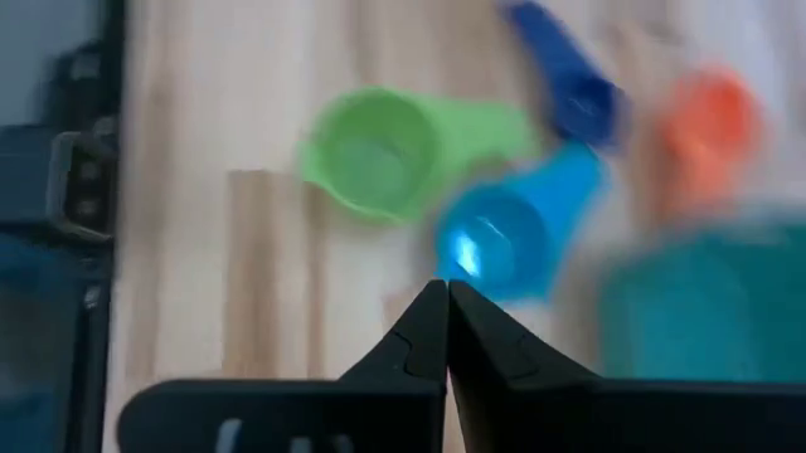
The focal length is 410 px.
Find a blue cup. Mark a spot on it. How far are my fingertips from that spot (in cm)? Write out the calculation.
Where the fingertips would meet: at (448, 297), depth ≈ 10.9 cm
Blue cup: at (508, 225), depth ≈ 24.5 cm
Ahead = object depth - fingertip depth = 24.5 - 10.9 = 13.6 cm
Right of the fingertips ≈ 4.9 cm
Down from the fingertips ≈ -2.0 cm
Distance = √(ahead² + right² + down²) = √(13.6² + 4.9² + (-2.0)²) = 14.6 cm
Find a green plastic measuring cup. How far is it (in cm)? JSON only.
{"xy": [396, 142], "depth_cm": 25.0}
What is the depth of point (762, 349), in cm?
27.1
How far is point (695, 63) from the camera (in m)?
0.344
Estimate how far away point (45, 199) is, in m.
0.166
